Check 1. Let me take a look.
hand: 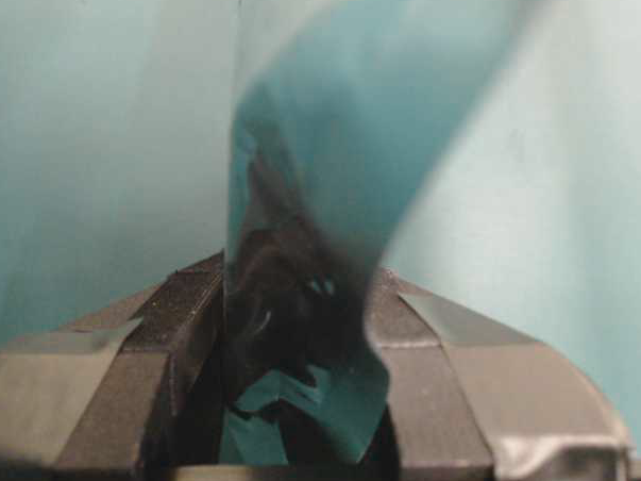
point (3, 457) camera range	67 millimetres
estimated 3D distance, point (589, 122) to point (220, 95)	105 millimetres
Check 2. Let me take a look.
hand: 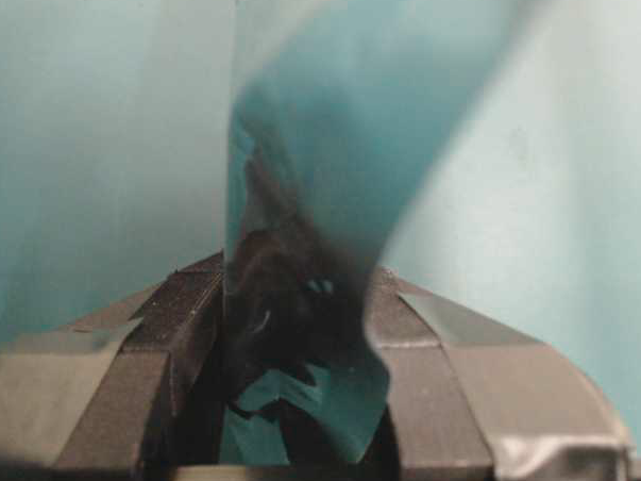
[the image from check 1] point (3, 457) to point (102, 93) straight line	134 millimetres
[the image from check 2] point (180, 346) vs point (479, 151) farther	Point (479, 151)
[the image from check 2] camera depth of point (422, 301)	102 millimetres
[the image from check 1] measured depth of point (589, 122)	195 millimetres
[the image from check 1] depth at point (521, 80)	199 millimetres
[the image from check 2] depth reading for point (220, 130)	180 millimetres
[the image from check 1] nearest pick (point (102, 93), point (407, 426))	Point (407, 426)
